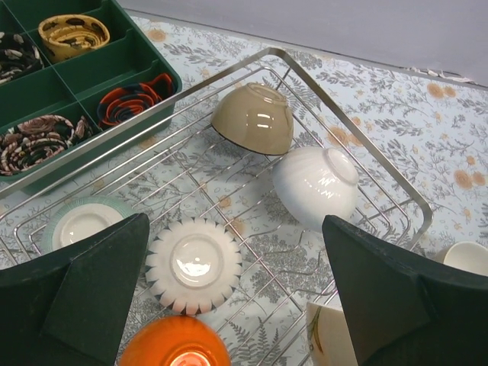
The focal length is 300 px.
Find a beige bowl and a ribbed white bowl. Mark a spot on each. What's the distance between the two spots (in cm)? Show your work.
Beige bowl: pixel (254, 118), depth ≈ 35.0 cm
Ribbed white bowl: pixel (316, 187), depth ≈ 33.8 cm
Difference across the image ≈ 10.6 cm
Depth difference = 35.0 - 33.8 = 1.2 cm
Total distance = √(difference across the image² + depth difference²) = √(10.6² + 1.2²) = 10.7 cm
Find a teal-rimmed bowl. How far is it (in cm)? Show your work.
Pixel: (80, 225)
Edges: (41, 238), (119, 199)
Apparent size = √((119 - 41)² + (238 - 199)²) = 87 px
Real size ≈ 8.9 cm
Depth = focal length · real size / apparent size = 300 · 8.9 / 87 = 30.7 cm
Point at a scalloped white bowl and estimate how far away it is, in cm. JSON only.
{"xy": [194, 263], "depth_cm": 30.8}
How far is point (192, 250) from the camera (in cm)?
31.3
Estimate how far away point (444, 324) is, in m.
0.06
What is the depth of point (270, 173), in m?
0.46
